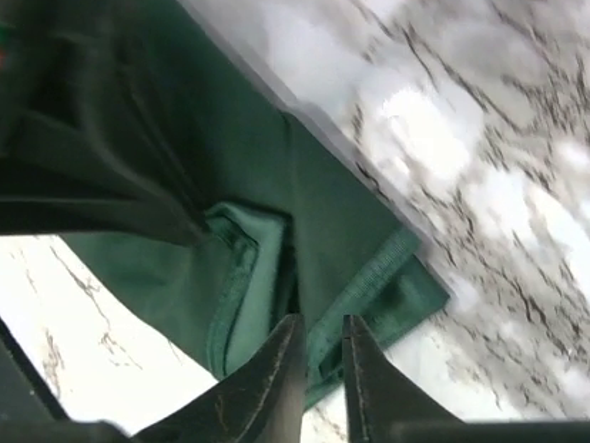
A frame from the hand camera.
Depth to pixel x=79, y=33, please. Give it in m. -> 0.096 metres
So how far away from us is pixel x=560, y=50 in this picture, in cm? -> 13.9 centimetres
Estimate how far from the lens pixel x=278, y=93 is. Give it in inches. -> 7.4 inches
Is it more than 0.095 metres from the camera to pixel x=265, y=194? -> yes
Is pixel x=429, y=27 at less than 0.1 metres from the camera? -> no
